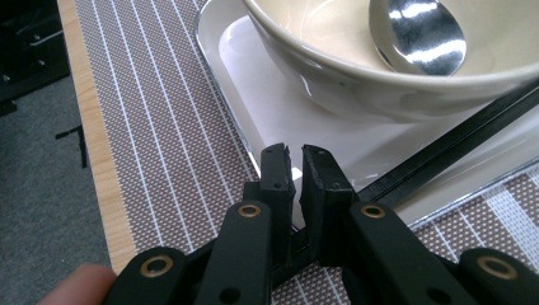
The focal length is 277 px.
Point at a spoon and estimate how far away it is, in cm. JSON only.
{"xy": [417, 32], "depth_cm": 11.7}
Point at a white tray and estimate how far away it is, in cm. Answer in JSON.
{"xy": [254, 96], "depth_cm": 14.7}
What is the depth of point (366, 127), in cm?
13.5
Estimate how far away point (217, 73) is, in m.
0.149
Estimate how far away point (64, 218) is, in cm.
85.3
